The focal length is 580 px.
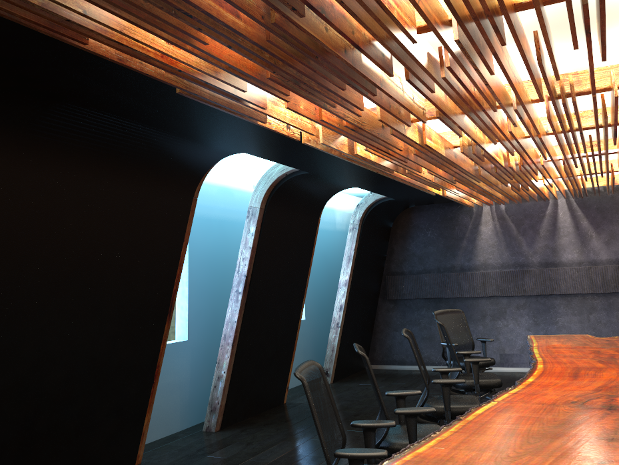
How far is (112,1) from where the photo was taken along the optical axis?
2.35m

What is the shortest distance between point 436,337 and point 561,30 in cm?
779

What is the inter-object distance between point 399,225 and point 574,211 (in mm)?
3235

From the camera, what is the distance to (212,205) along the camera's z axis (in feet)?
28.0

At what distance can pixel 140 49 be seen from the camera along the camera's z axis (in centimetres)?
290

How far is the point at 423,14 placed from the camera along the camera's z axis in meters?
2.59

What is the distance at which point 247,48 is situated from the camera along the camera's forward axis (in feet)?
9.49

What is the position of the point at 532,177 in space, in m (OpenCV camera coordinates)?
(2.94, -0.72, 7.64)

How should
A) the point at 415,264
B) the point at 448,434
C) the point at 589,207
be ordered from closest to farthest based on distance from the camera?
1. the point at 448,434
2. the point at 589,207
3. the point at 415,264

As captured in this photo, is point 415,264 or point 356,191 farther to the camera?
point 356,191

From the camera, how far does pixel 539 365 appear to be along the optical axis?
5939mm

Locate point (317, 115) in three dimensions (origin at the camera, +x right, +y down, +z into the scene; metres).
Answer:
(0.06, -0.89, 4.40)

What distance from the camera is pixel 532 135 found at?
5192 mm

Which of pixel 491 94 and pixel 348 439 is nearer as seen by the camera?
pixel 491 94

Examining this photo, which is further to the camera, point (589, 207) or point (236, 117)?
point (589, 207)

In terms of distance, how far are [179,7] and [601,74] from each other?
139 inches

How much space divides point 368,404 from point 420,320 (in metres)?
3.21

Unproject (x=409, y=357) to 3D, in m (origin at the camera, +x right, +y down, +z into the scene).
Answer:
(1.90, 2.34, 11.57)

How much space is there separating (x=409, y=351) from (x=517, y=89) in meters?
8.38

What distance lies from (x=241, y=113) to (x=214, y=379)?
14.5 feet

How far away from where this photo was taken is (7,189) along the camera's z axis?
433 cm

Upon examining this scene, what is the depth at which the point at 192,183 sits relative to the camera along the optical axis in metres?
6.09

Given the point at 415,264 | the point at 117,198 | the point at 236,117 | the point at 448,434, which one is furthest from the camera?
the point at 415,264
